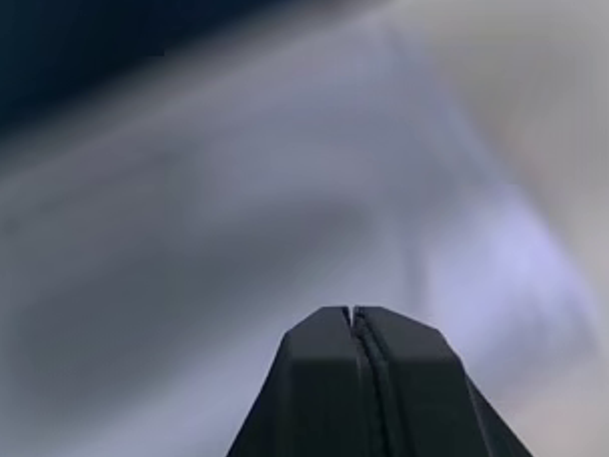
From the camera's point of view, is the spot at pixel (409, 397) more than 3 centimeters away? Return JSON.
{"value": true}
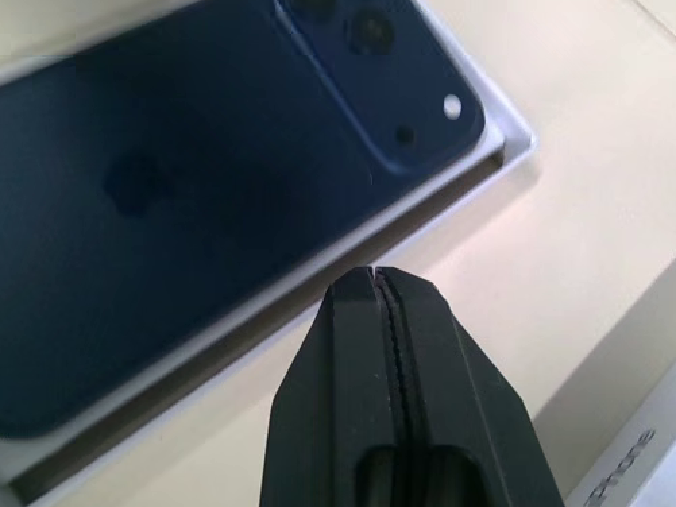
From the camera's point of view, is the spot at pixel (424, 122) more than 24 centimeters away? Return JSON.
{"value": false}
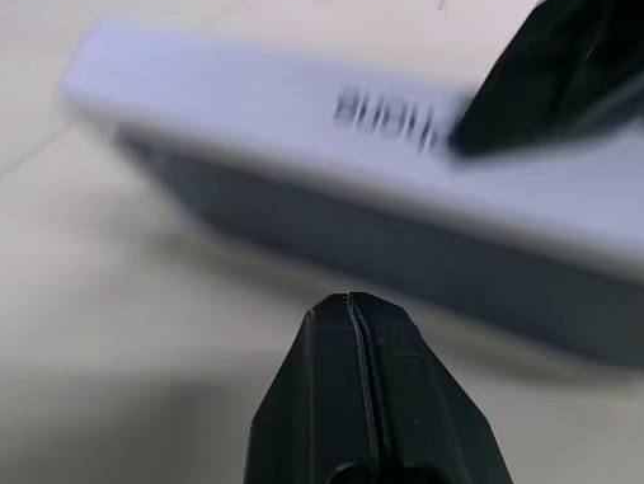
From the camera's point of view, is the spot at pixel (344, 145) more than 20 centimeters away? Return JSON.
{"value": false}
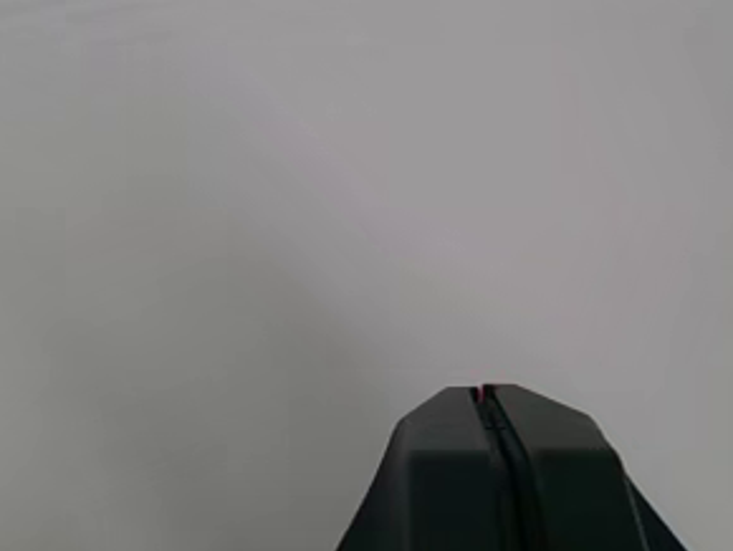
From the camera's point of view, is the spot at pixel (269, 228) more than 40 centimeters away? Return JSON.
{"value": false}
